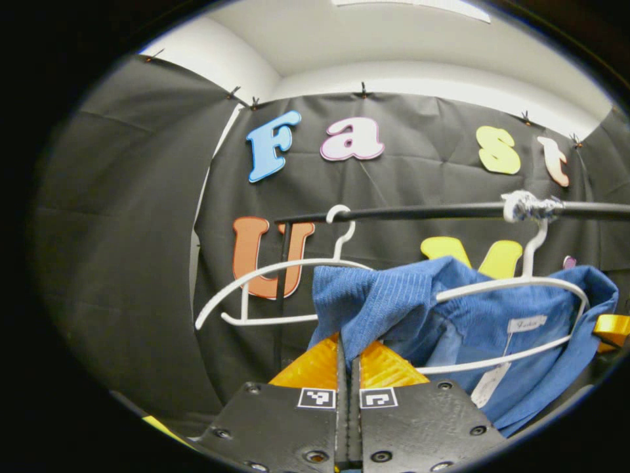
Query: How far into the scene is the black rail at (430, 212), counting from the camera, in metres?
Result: 0.192 metres or so.
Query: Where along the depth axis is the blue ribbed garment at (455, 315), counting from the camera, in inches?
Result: It's roughly 5.0 inches from the lens.
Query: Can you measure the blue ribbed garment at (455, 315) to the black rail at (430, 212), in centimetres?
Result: Straight line: 12.0 centimetres.
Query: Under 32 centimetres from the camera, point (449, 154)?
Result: nope
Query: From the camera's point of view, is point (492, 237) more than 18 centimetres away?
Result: yep
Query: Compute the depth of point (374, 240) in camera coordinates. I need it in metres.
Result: 0.564 metres.
